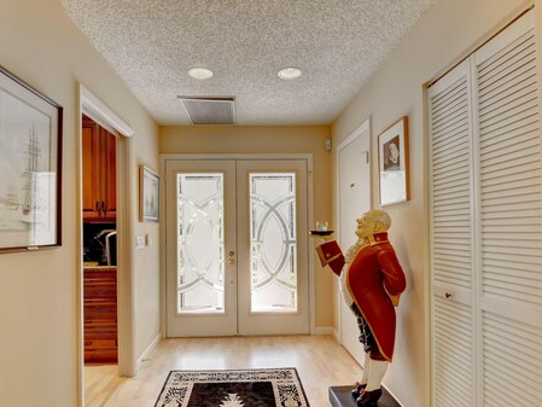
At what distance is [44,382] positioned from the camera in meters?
1.68

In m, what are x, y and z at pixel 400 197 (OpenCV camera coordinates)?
(0.84, -0.03, 2.46)

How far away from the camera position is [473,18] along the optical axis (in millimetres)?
1738

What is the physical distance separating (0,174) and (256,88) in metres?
2.27

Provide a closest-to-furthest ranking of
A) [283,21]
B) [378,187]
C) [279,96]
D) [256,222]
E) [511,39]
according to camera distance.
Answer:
[511,39], [283,21], [378,187], [279,96], [256,222]

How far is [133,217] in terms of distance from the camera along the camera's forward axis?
316cm

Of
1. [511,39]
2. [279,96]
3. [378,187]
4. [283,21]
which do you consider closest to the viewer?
[511,39]

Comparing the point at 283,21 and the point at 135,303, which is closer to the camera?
the point at 283,21

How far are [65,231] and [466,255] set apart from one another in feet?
6.82

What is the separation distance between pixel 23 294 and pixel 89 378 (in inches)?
73.6

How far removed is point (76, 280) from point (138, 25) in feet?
5.11

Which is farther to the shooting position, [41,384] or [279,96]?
[279,96]

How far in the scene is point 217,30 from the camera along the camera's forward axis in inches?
91.1

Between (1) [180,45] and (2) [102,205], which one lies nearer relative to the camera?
(1) [180,45]

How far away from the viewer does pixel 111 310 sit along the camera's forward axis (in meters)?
3.35

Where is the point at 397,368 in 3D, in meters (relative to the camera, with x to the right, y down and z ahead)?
(0.86, 1.13, 2.48)

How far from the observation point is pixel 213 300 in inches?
167

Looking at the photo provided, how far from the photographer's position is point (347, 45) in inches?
101

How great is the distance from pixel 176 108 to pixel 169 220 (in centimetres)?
129

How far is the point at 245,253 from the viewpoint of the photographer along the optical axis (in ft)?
14.0

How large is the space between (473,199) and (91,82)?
2331 mm

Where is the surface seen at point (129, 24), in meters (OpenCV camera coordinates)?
(-0.85, -1.06, 2.21)

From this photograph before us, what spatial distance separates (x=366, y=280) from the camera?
2.25m
